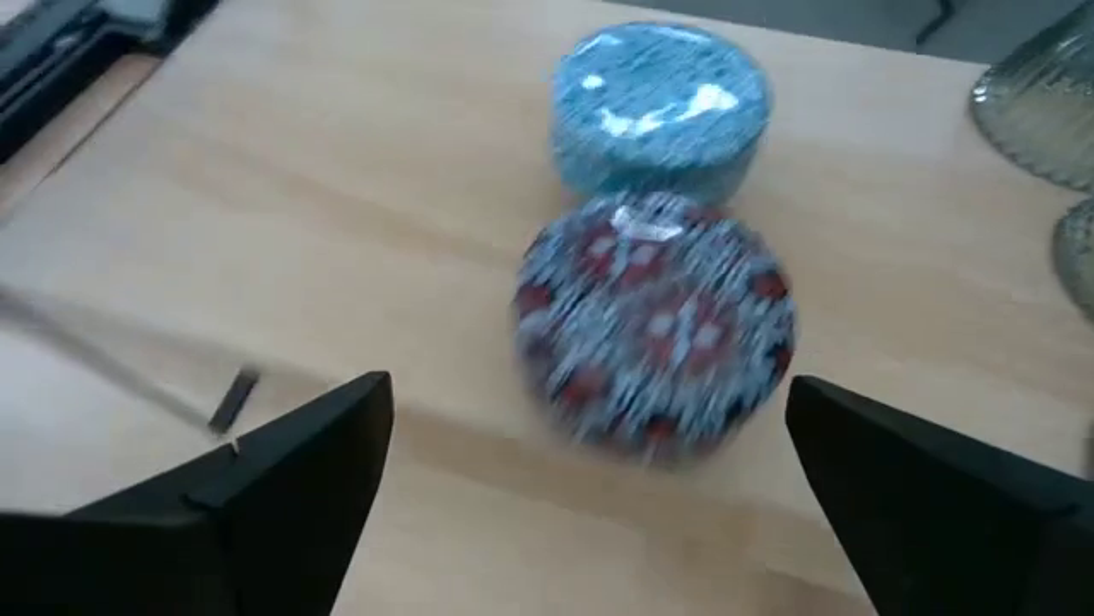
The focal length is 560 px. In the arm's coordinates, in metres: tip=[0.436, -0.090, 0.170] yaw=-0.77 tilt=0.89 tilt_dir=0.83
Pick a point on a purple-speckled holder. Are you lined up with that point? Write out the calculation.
Purple-speckled holder: at (655, 322)
Where the gripper would land if lowered straight down: (591, 450)
Gap right in the image ~ 0.014 m
Gap up in the image ~ 0.019 m
Image right, in the arm's axes = (cos(yaw), sin(yaw)) = (cos(-0.77), sin(-0.77)) = (0.718, -0.696)
Image up, in the arm's axes = (-sin(yaw), cos(yaw)) = (0.696, 0.718)
Move = gap right * image right + gap up * image up = 0.014 * (0.718, -0.696) + 0.019 * (0.696, 0.718) = (0.023, 0.004) m
Goal = tip + move = (0.436, -0.090) + (0.023, 0.004) = (0.459, -0.086) m
Length of the move = sqrt(0.023**2 + 0.004**2) = 0.023 m
Lined up (within 0.02 m)? 0.023 >= 0.02, so no
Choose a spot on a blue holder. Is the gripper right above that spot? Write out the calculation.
Blue holder: at (660, 105)
Where the gripper would land if lowered straight down: (591, 450)
Gap right in the image ~ 0.020 m
Gap up in the image ~ 0.082 m
Image right, in the arm's axes = (cos(yaw), sin(yaw)) = (cos(-0.77), sin(-0.77)) = (0.718, -0.696)
Image up, in the arm's axes = (-sin(yaw), cos(yaw)) = (0.696, 0.718)
Move = gap right * image right + gap up * image up = 0.020 * (0.718, -0.696) + 0.082 * (0.696, 0.718) = (0.071, 0.045) m
Goal = tip + move = (0.436, -0.090) + (0.071, 0.045) = (0.507, -0.045) m
Length of the move = sqrt(0.071**2 + 0.045**2) = 0.084 m
Lined up (within 0.02 m)? 0.084 >= 0.02, so no
